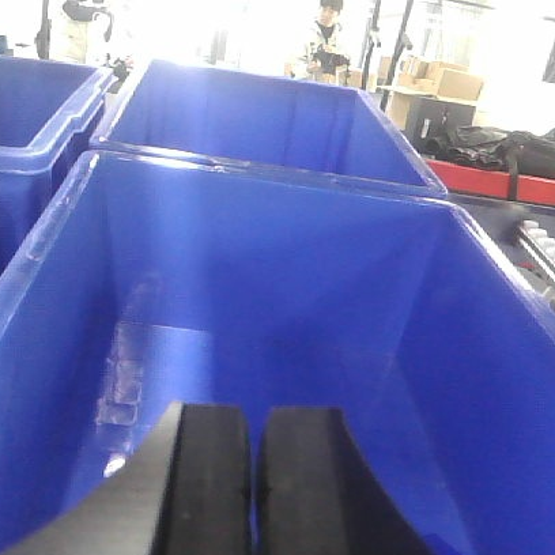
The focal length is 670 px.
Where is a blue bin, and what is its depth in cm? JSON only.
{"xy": [204, 114], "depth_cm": 102.4}
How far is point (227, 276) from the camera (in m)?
0.648
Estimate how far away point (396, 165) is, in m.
0.776
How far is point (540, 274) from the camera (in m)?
1.005
